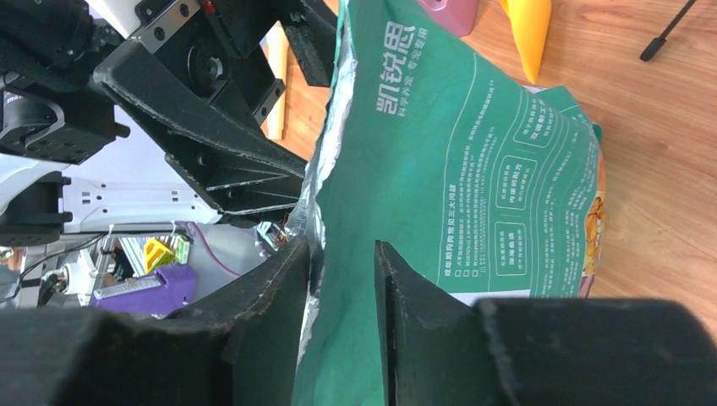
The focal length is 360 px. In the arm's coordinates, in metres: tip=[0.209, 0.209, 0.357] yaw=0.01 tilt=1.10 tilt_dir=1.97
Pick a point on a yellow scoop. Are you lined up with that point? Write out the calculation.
Yellow scoop: at (528, 20)
Spot straight below the gripper: (344, 244)
Error right in the picture ≈ 0.021 m
Error up in the picture ≈ 0.229 m
Picture right, in the arm's axes = (cos(yaw), sin(yaw)) = (cos(0.01), sin(0.01)) = (1.000, 0.010)
Picture up, in the arm's axes = (-sin(yaw), cos(yaw)) = (-0.010, 1.000)
Move = error right × picture right + error up × picture up = 0.021 × (1.000, 0.010) + 0.229 × (-0.010, 1.000) = (0.019, 0.229) m
Target = tip + move = (0.209, 0.209) + (0.019, 0.229) = (0.228, 0.438) m
Distance to move = √(0.019² + 0.229²) = 0.230 m
Lined up (within 0.02 m)? 0.230 ≥ 0.02, so no
